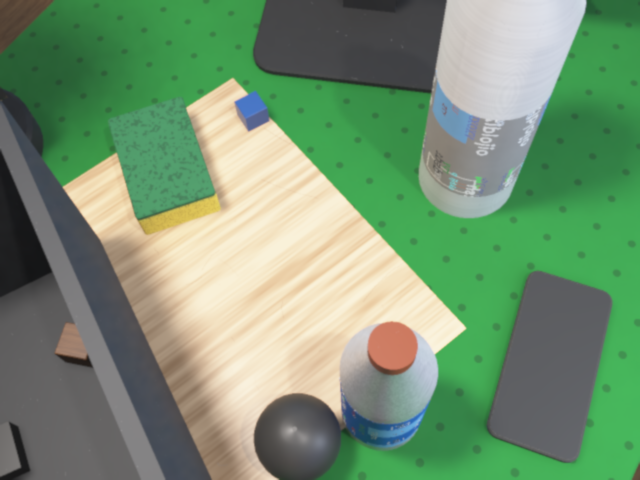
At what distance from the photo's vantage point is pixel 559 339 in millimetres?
611

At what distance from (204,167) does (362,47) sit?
0.214 m

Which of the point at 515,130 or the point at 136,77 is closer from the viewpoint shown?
the point at 515,130

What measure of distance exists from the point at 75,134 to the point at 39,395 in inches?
10.23

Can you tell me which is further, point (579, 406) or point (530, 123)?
point (579, 406)

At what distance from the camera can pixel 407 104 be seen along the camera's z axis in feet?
2.384

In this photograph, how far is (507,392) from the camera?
1.947ft

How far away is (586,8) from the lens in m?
0.770

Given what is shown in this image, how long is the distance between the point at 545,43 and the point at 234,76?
37.1 cm

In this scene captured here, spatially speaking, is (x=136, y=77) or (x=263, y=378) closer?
(x=263, y=378)

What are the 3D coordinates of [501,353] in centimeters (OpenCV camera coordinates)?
(15.2, 9.5, 61.6)

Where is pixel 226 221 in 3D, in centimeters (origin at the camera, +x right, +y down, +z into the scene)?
(-8.6, -1.7, 67.8)

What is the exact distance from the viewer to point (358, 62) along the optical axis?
29.07 inches

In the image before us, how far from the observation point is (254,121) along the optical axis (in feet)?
2.327

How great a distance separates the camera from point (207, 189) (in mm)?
652

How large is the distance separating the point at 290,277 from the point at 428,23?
30.9 cm

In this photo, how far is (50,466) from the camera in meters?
0.586
